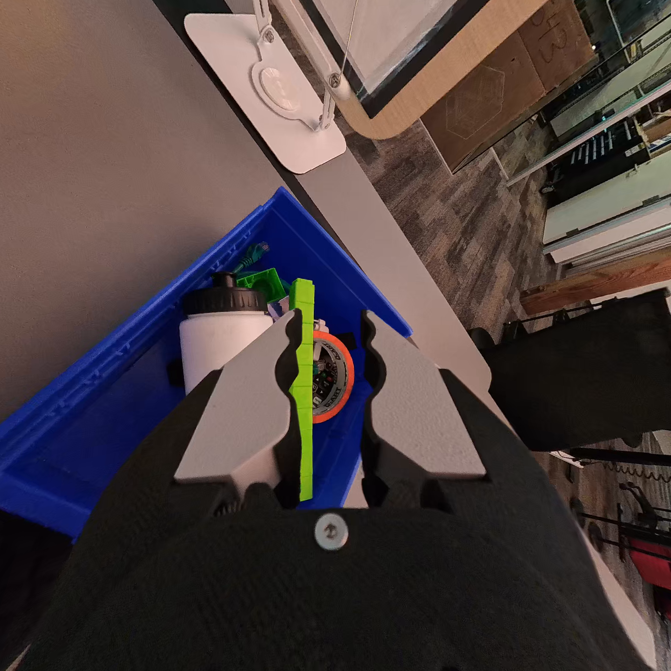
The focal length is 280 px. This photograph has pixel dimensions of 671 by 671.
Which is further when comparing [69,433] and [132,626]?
[69,433]

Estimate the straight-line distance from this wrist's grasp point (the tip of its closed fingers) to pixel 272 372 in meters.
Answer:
0.07

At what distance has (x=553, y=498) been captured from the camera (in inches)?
2.31

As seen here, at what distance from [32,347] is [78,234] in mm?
104

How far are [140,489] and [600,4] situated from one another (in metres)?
6.94

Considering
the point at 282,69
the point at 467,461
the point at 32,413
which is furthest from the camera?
the point at 282,69

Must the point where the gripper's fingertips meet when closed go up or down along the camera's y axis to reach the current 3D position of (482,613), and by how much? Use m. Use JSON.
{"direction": "down", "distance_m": 0.054}

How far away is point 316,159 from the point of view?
0.44 meters

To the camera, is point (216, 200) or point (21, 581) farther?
point (216, 200)

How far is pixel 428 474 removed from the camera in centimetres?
6.3

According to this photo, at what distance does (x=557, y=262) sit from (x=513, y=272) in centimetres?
157.9

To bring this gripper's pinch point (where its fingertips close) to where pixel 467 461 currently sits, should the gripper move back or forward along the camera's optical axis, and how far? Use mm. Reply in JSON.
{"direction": "back", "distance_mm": 88}

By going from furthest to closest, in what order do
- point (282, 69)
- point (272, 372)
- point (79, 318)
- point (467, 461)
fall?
point (282, 69), point (79, 318), point (272, 372), point (467, 461)

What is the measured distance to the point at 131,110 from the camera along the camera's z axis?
297mm

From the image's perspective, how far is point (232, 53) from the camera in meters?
0.39

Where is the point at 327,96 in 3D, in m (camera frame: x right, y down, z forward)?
(-0.011, -0.305, 0.360)

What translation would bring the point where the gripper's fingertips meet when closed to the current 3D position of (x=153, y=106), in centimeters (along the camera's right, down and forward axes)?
(-20.0, -24.0, 15.8)

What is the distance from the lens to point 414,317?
509mm

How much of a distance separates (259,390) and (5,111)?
1.182 ft

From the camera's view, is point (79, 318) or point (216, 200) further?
point (216, 200)

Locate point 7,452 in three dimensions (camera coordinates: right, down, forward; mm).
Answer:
(-181, 65, 155)

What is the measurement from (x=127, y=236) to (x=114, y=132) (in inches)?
4.37

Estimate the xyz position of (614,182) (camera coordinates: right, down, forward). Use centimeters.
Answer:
(334.4, -183.0, 336.9)

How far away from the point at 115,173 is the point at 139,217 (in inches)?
1.81

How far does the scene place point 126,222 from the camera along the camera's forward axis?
0.27 m

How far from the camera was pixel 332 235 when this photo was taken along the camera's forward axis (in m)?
0.43

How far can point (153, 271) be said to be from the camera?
0.28m
